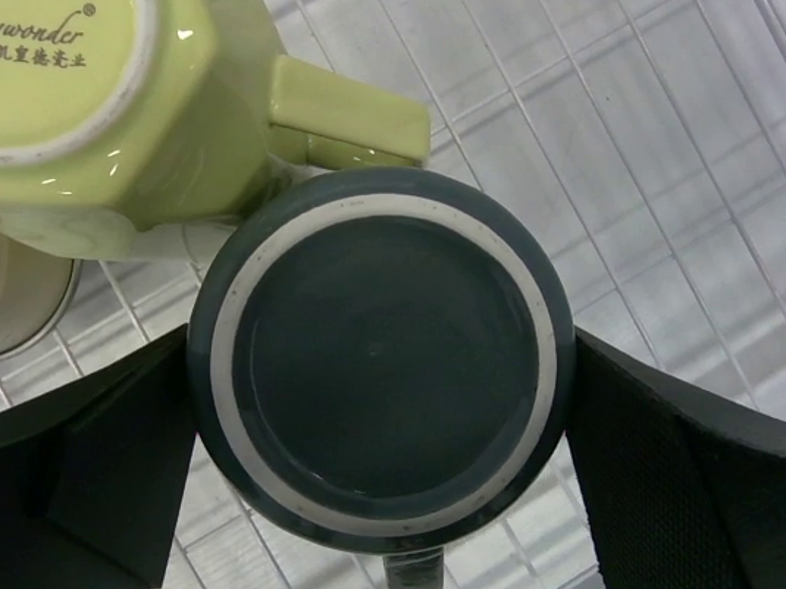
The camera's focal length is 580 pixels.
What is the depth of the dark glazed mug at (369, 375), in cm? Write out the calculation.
True size ~ 7.8 cm
Opposite edges: (264, 516), (498, 204)
Size in the image = sqrt((498 - 264)**2 + (516 - 204)**2) = 390 px
Distance = focal length * true size / size in the image = 580 * 7.8 / 390 = 11.6 cm
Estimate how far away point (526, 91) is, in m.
0.255
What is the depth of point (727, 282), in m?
0.260
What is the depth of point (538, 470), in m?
0.120
